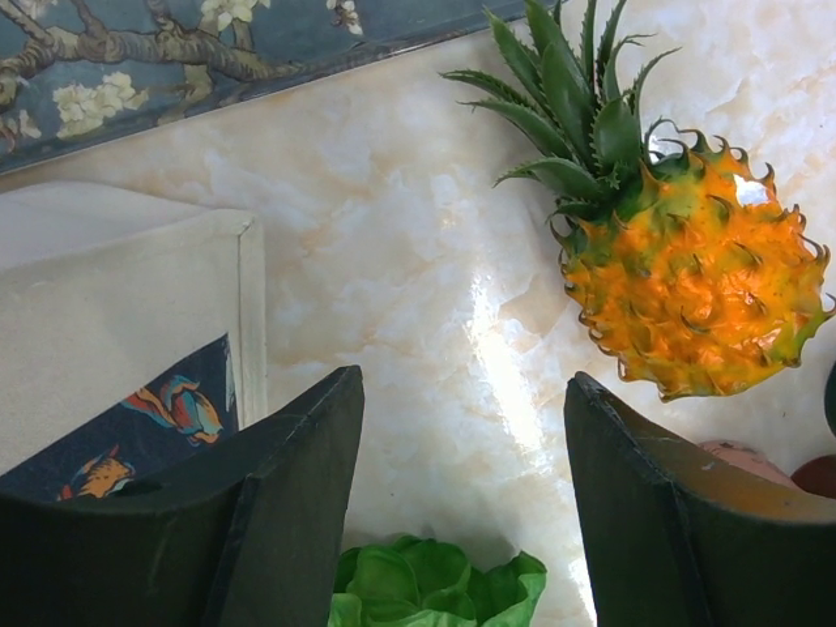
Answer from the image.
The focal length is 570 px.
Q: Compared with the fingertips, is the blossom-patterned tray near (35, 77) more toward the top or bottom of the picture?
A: Top
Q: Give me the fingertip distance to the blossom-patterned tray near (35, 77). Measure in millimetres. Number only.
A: 263
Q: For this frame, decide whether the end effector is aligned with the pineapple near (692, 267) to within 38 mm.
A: No
